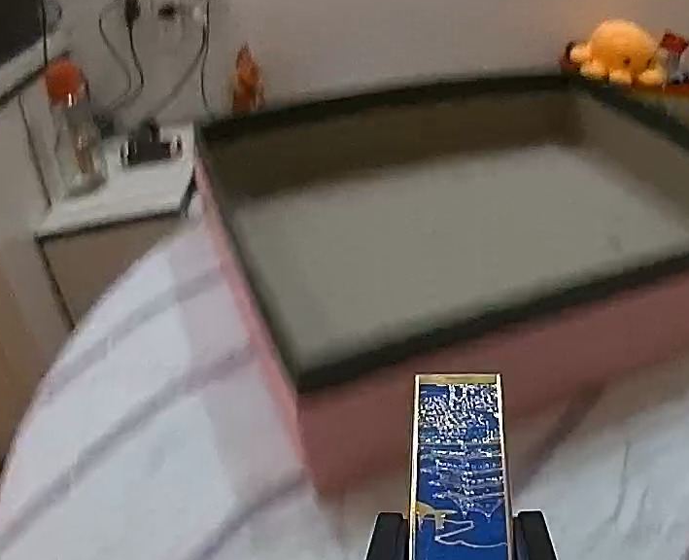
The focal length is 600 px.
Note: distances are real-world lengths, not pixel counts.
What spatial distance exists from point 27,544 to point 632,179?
38.7cm

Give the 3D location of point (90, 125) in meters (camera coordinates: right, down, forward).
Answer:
(-0.462, -0.287, 0.994)

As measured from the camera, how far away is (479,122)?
1.221 feet

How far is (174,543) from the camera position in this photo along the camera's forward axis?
171mm

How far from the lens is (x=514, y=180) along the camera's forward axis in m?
0.353

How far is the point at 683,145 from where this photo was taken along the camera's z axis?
1.098 feet

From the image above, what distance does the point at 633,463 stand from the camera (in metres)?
0.179

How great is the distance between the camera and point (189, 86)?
1187 millimetres

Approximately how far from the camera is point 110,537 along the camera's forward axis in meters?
0.180

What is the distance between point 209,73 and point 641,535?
121.6 centimetres

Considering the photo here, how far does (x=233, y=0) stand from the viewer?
3.645 feet

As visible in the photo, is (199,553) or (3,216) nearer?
(199,553)

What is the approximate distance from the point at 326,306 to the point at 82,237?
83.2cm

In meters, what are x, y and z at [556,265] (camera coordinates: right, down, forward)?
(0.101, -0.008, 0.276)

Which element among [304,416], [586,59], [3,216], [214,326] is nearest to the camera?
[304,416]

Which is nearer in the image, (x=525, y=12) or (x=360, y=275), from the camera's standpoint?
(x=360, y=275)

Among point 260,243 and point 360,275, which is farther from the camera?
point 260,243

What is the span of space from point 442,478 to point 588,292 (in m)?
0.107

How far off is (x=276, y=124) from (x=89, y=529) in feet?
0.759

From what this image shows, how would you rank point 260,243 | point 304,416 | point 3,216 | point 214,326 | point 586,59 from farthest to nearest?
point 586,59 > point 3,216 > point 260,243 > point 214,326 > point 304,416

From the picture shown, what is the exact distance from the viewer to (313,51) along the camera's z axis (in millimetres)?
1193

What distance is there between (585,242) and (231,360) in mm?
185

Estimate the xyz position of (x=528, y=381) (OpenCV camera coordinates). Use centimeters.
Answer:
(6.2, 3.4, 19.5)
